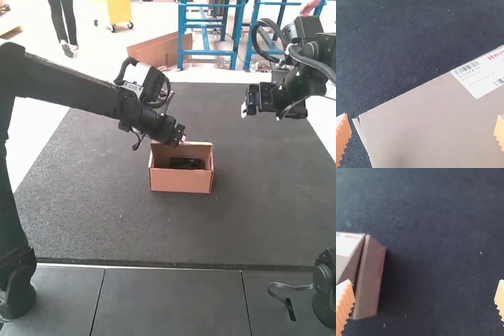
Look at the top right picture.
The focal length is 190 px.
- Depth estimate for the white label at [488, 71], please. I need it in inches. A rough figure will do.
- Close to 7 in.
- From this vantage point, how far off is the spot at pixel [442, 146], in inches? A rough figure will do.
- 6 in, roughly.
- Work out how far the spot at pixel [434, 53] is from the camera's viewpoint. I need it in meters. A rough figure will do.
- That's 0.29 m.
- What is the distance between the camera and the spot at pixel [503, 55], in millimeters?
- It's about 181 mm away.
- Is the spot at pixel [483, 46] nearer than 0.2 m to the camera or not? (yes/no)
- no
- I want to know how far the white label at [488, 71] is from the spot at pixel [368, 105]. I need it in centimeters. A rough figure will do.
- About 17 cm apart.
